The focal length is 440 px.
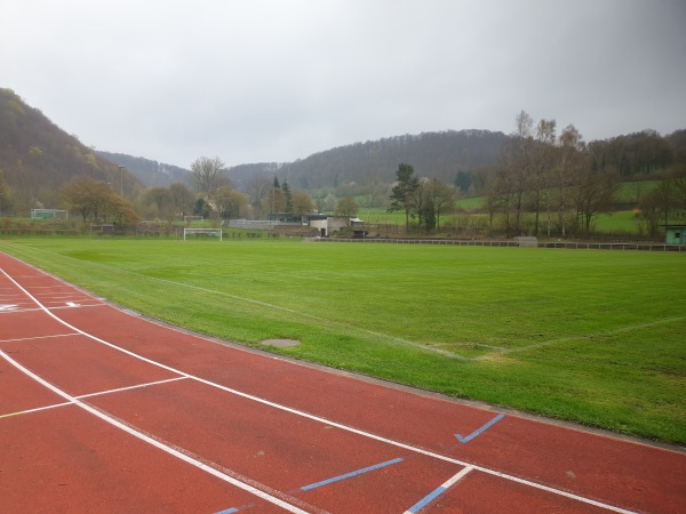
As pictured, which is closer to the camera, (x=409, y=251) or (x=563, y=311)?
(x=563, y=311)

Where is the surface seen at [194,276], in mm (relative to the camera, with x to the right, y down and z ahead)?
(-8859, 1197, 26547)

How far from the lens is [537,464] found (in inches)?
226

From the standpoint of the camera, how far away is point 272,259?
39188mm

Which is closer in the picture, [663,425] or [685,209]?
[663,425]

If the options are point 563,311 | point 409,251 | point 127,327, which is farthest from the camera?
point 409,251

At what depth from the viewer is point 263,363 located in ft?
32.9

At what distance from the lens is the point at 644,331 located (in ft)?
43.2

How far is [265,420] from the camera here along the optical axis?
22.8 ft

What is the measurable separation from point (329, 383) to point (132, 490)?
4292 millimetres

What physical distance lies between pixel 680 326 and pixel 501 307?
5482 mm

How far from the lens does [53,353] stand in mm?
10672

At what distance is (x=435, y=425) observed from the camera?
6914mm

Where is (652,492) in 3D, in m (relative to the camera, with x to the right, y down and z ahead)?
(3.57, 2.72, 5.12)

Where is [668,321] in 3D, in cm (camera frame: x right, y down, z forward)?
(1064, 211, 1452)

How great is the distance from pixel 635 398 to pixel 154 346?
10637 mm

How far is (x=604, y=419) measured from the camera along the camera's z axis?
279 inches

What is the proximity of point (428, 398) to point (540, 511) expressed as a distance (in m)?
3.38

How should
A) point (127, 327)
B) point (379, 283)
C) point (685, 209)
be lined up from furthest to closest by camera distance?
point (685, 209), point (379, 283), point (127, 327)

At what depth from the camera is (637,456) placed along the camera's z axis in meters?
6.03

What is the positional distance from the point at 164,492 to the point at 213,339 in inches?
288

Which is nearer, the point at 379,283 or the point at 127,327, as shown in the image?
the point at 127,327

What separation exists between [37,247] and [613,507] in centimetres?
6210
